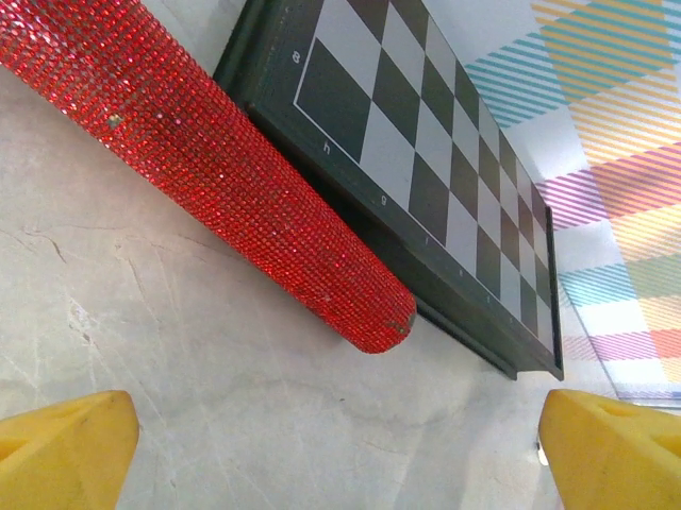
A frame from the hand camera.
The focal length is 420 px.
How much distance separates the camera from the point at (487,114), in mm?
336
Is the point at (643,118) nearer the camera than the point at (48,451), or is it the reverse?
point at (48,451)
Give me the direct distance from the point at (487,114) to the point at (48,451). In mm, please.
350
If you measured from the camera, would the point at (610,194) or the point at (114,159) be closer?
point at (114,159)
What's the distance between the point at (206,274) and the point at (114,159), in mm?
51
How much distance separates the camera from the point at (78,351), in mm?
123
